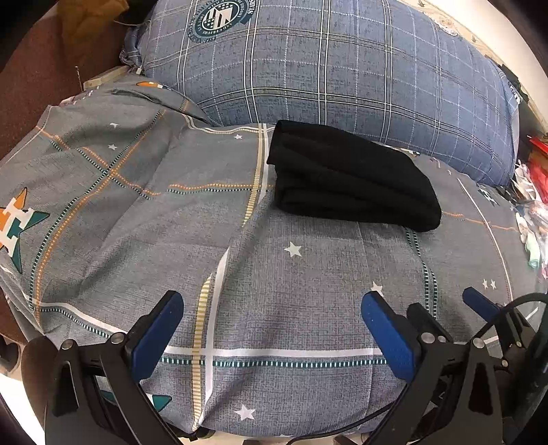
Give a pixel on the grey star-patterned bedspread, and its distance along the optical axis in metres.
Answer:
(206, 240), 0.210 metres

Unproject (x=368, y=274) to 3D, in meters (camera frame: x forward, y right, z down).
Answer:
(0.190, 0.094, 0.045)

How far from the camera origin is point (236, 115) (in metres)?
0.424

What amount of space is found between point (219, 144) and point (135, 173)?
16.3 centimetres

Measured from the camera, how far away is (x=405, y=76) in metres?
0.322

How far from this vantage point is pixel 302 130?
237 millimetres

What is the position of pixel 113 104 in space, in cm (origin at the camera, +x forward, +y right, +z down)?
(24.3, -28.6, -22.3)

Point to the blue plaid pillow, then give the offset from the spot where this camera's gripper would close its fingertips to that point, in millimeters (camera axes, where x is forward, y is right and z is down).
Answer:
[325, 68], offset (214, 113, -380)

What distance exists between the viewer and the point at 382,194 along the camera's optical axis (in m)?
0.195

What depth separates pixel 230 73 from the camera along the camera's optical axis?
0.358m

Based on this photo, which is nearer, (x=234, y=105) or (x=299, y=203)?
(x=299, y=203)

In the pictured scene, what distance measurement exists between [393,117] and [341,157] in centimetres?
33.7

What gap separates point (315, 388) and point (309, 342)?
41mm

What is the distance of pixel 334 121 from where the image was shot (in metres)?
0.419

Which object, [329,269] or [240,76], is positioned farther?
[240,76]

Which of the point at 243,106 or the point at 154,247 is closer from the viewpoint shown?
the point at 154,247

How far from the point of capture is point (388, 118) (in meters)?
0.390

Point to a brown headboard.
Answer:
[31, 68]

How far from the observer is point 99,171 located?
0.203 meters

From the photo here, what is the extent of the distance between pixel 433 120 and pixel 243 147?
0.481 m

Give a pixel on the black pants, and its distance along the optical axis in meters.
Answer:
[349, 178], 0.194 meters
